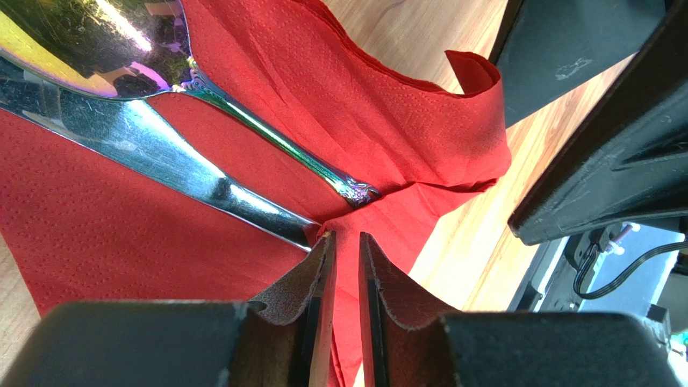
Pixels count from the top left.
Looking at this image, is the gripper to the left of the silver knife at pixel 162,153? Answer in JSON.
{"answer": false}
Are the parallel jaws to the right of the shiny spoon at pixel 97,44? Answer in JSON.
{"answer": true}
Looking from the shiny spoon at pixel 97,44 in the image, is the silver knife at pixel 162,153 up or down? Answer in JSON.
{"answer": "down"}
